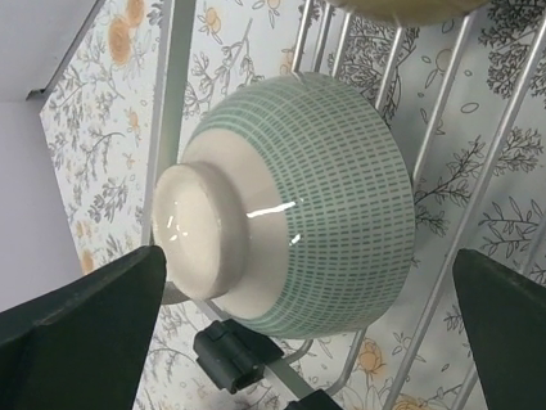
<question>Where along the depth axis is the point at 138,108, counting from the camera? No need to be exact.</question>
<answer>16 inches</answer>
<question>Estimate how far the point at 326,244 lies from the point at 326,16 in the physical scene. No need to be exact.</question>
<answer>5 inches</answer>
<question>What's the camera's distance to the point at 535,28? No need to be exact.</question>
<answer>7 inches</answer>
<question>How far apart, point to point, are the point at 261,224 and the point at 138,108? No need to be exact.</question>
<answer>11 inches</answer>
<question>Distance of the point at 261,224 from the lens? No need to be exact.</question>
<answer>7 inches</answer>
<question>Guess how far the point at 342,76 is from the lens. No need to be exact.</question>
<answer>10 inches</answer>
<question>Depth of the point at 289,1 from the viewer? No need to be exact.</question>
<answer>11 inches</answer>
<question>Hey, which is nearer the camera, the point at 326,244 or the point at 326,16?</question>
<answer>the point at 326,244</answer>
